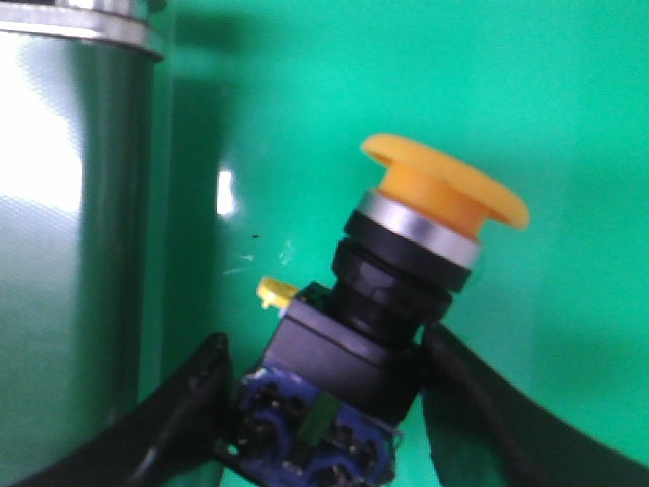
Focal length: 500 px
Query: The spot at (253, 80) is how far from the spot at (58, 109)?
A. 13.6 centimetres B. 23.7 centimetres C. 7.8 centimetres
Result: C
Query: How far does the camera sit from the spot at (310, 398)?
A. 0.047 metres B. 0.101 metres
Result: B
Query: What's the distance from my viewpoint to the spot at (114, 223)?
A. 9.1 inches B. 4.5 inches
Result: B
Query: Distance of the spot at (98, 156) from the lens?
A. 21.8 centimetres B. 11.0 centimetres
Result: B
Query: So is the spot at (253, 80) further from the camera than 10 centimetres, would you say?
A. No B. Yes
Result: B
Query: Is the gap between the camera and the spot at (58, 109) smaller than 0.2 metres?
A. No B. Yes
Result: B
